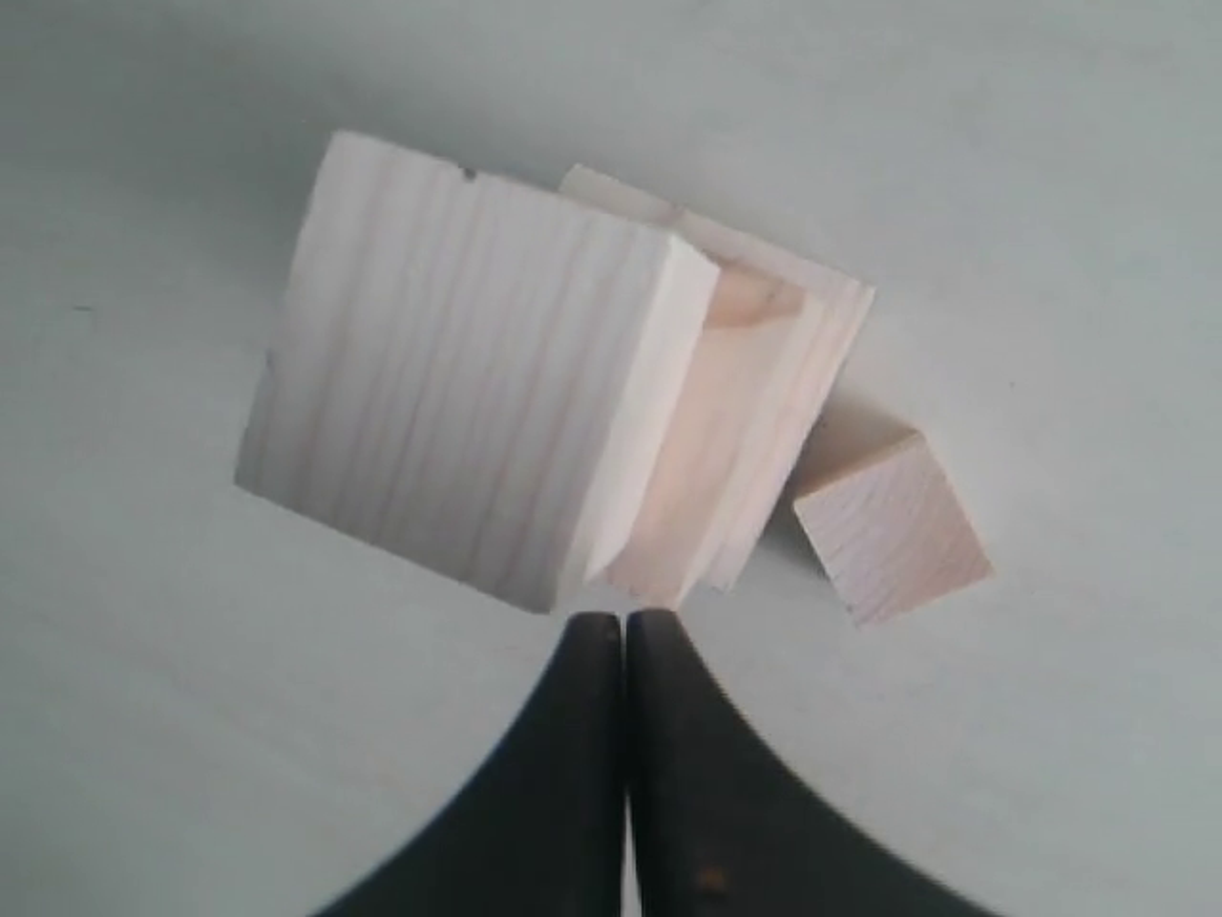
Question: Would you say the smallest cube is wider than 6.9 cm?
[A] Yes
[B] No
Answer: B

